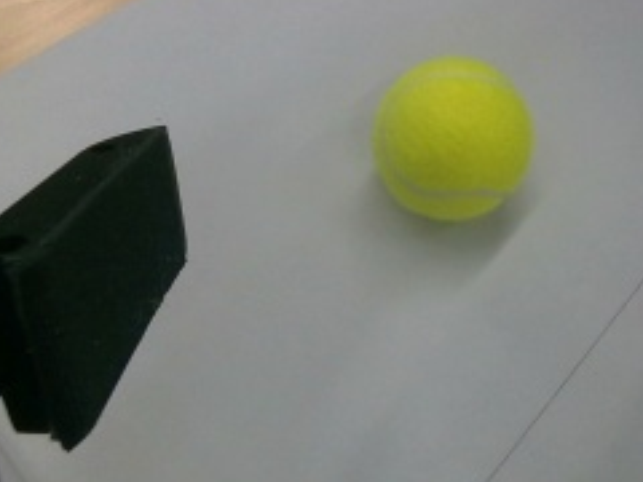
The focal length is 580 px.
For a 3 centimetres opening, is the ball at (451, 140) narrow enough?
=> nope
